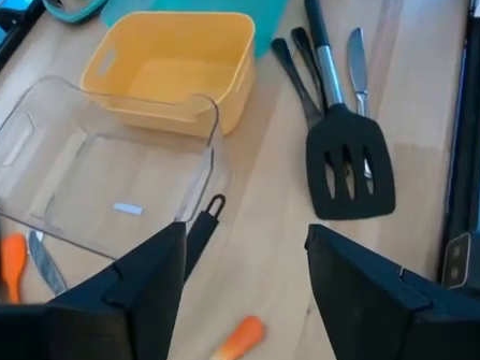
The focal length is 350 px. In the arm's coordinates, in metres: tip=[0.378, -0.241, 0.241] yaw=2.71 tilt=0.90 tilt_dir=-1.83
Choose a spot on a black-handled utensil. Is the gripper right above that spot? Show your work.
Black-handled utensil: pixel (201, 228)
Going straight down, the gripper lands at: (281, 331)
Offset right in the image ~ -0.055 m
Offset up in the image ~ 0.072 m
Image right, in the arm's axes = (cos(yaw), sin(yaw)) = (cos(2.71), sin(2.71)) = (-0.908, 0.418)
Image up, in the arm's axes = (-sin(yaw), cos(yaw)) = (-0.418, -0.908)
Move = offset right * image right + offset up * image up = -0.055 * (-0.908, 0.418) + 0.072 * (-0.418, -0.908) = (0.020, -0.088) m
New position = tip + move = (0.378, -0.241) + (0.020, -0.088) = (0.398, -0.329) m
Length of the move = sqrt(0.020**2 + (-0.088)**2) = 0.090 m
Lined up (within 0.02 m)? 0.090 >= 0.02, so no
